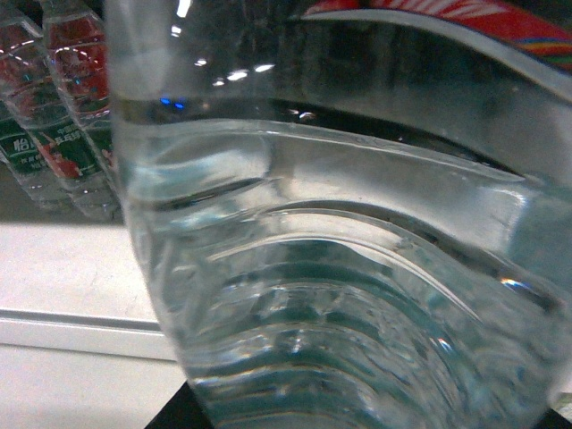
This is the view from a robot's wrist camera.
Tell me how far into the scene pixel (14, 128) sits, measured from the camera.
The camera is 13 inches from pixel (14, 128).

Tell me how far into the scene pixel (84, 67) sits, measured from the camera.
The camera is 10 inches from pixel (84, 67).

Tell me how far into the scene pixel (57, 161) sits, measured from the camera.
The camera is 13 inches from pixel (57, 161).

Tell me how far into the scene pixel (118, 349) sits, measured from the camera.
The camera is 12 inches from pixel (118, 349).

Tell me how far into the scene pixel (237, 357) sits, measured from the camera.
The camera is 3 inches from pixel (237, 357).

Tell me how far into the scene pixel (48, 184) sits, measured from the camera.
The camera is 15 inches from pixel (48, 184).

